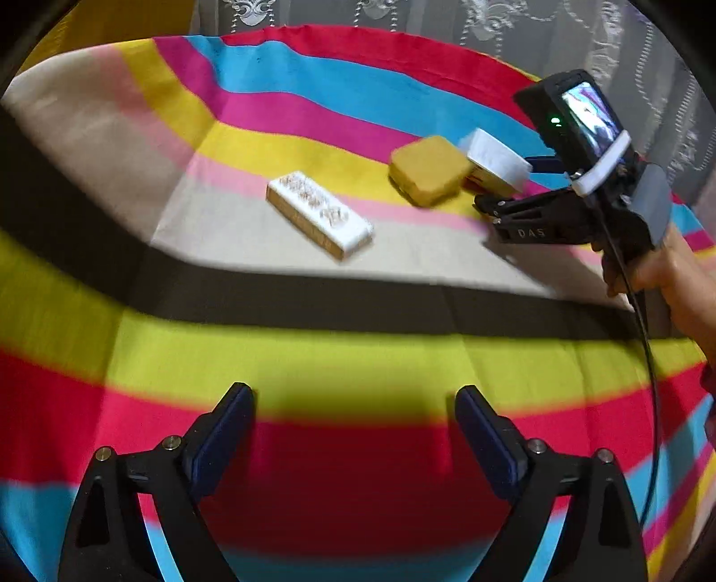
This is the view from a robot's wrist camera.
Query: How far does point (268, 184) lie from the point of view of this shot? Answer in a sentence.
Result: The depth of point (268, 184) is 174 mm.
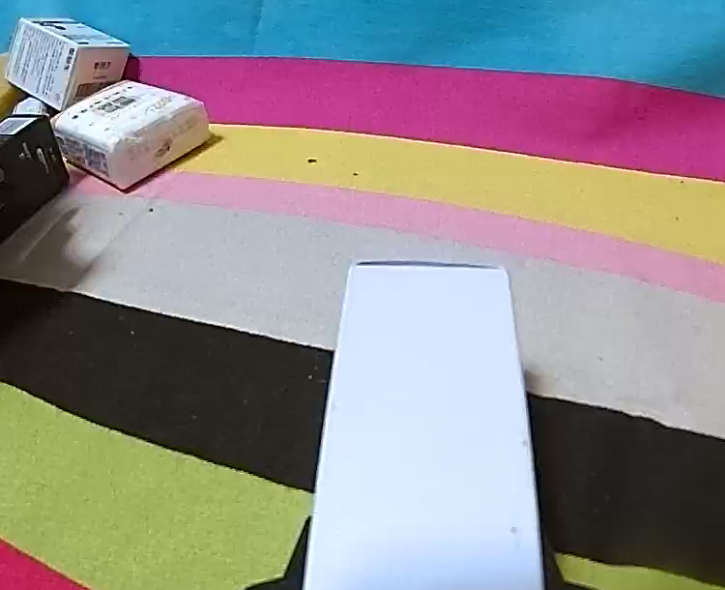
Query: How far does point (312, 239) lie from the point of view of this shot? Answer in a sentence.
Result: The depth of point (312, 239) is 228 mm.
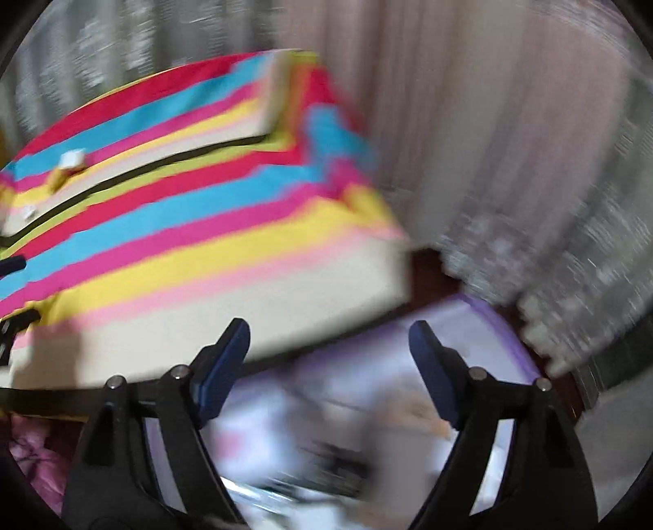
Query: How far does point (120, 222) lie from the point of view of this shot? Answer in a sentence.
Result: The depth of point (120, 222) is 262 mm.
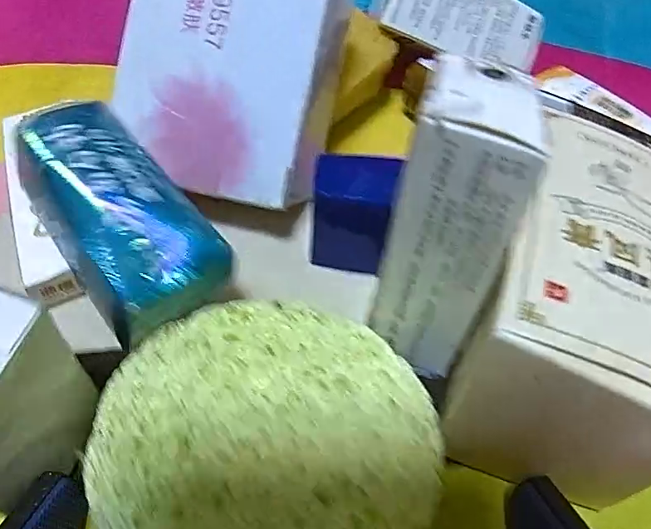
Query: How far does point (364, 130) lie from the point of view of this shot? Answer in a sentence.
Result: The depth of point (364, 130) is 210 mm.
